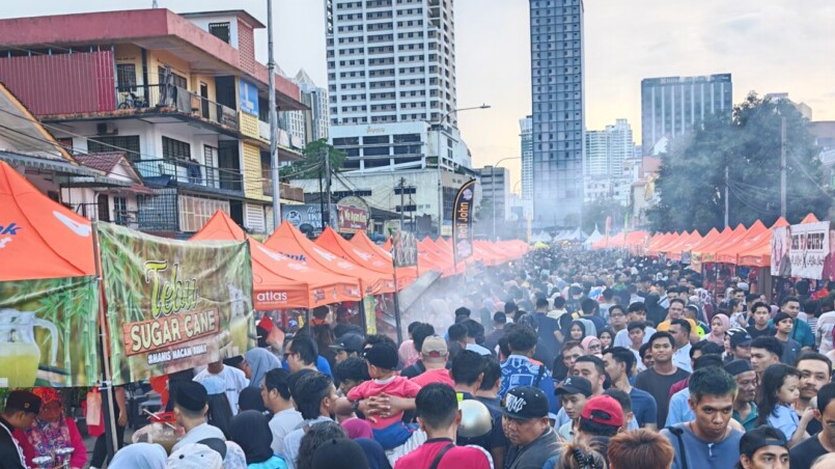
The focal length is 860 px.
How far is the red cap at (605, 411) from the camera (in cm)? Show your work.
Edges: (581, 410), (625, 420)
Real span ~ 17.6 cm
Span in the image = sqrt((625 - 581)**2 + (420 - 410)**2) = 45 px
Depth = focal length * real span / span in the image = 860 * 17.6 / 45 = 336.4 cm
